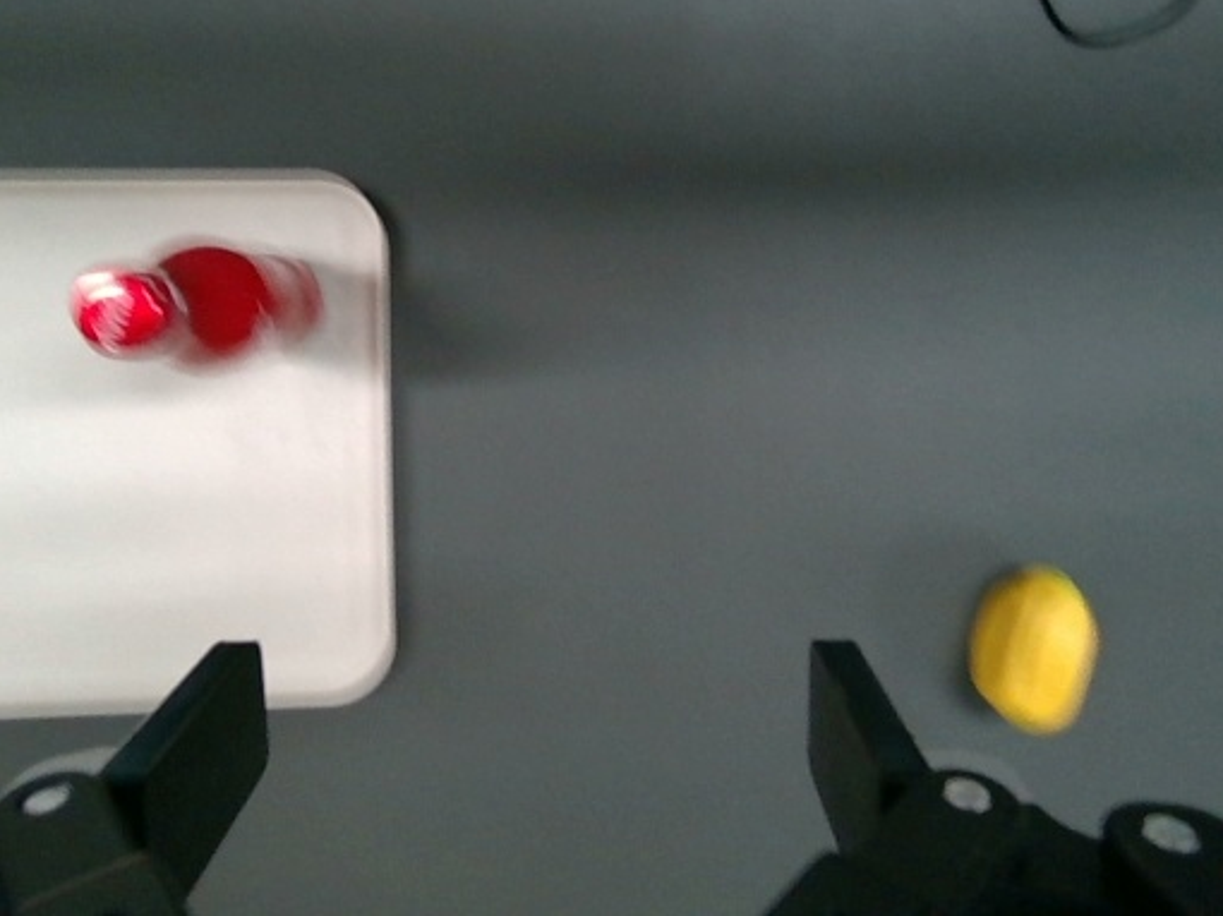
If I push the red cap near (123, 310) from its right side, will it move toward the centre or away from the centre of the photo?
away from the centre
Say someone nudges the red cap near (123, 310) straight away from the middle of the picture. Would it slide right or left?
left
